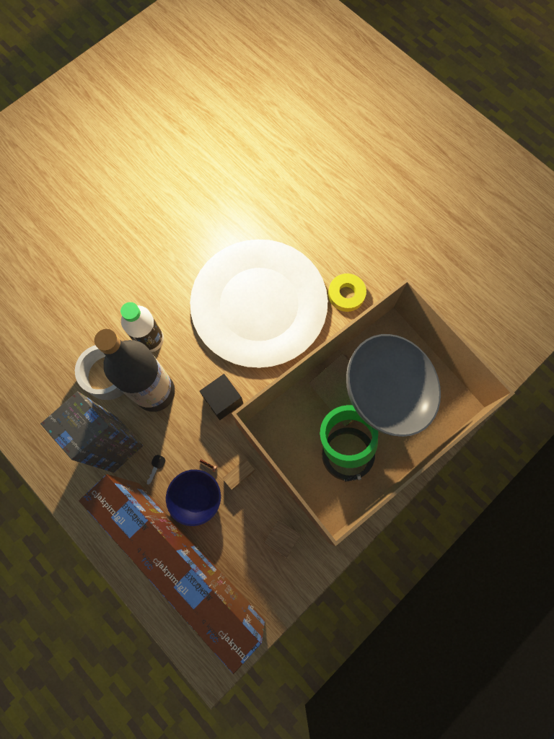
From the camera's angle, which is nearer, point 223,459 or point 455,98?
point 223,459

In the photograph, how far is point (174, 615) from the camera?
91.8 centimetres

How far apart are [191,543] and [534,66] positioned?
2.224 metres

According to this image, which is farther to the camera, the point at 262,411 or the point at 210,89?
the point at 210,89

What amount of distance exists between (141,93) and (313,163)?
410mm

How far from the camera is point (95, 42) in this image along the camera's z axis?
2.177 meters

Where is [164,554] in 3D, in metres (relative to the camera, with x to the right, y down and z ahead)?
(-0.156, 0.256, 0.763)

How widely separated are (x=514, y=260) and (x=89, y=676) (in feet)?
5.122

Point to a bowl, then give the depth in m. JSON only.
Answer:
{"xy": [393, 385], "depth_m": 0.931}

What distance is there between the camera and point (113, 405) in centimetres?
101.4

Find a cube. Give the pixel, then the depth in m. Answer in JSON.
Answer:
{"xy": [221, 396], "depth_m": 0.963}

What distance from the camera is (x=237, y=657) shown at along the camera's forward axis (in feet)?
2.390

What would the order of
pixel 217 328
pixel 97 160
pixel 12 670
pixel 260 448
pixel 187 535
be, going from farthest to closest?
pixel 12 670 → pixel 97 160 → pixel 217 328 → pixel 187 535 → pixel 260 448

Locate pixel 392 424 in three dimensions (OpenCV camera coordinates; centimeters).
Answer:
(18.7, 9.0, 89.7)

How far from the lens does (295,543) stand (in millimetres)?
906

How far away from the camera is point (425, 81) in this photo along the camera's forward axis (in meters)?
1.206

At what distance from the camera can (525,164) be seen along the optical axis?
114.9 cm

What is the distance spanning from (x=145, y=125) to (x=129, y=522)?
840mm

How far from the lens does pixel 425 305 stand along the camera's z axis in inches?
37.36
